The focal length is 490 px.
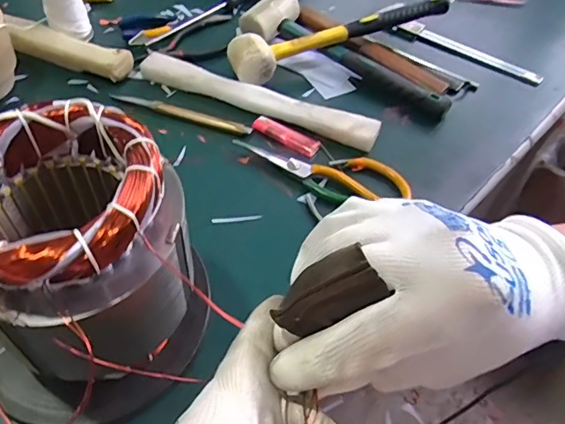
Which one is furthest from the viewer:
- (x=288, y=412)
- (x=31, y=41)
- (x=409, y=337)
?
(x=31, y=41)

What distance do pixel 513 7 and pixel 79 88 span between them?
2.094 ft

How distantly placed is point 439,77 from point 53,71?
1.600 feet

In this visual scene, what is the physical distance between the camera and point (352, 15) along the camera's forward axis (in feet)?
2.827

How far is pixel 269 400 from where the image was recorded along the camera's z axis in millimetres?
199

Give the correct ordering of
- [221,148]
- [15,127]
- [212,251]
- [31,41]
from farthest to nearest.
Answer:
[31,41] → [221,148] → [212,251] → [15,127]

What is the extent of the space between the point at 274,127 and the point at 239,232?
0.142m

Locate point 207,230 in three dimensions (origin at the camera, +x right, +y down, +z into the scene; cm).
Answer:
(-7.3, 1.8, 46.5)

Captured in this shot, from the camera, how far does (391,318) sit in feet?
0.606

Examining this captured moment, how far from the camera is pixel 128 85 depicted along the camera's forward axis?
59.0cm

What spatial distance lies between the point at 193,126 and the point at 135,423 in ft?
1.050

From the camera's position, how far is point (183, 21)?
689mm

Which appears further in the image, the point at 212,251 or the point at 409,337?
the point at 212,251

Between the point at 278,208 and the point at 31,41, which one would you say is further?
the point at 31,41

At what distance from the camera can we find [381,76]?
0.602 m

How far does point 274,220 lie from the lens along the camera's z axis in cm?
48.1

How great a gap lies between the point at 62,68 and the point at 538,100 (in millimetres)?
609

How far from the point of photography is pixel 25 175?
31.2cm

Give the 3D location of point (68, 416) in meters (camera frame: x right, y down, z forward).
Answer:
(-0.158, 0.151, 0.347)

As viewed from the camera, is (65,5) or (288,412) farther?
(65,5)

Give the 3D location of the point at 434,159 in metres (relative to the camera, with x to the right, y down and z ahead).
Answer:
(0.164, -0.058, 0.554)

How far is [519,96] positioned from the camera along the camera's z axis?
0.649 meters

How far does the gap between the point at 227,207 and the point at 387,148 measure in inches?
7.44
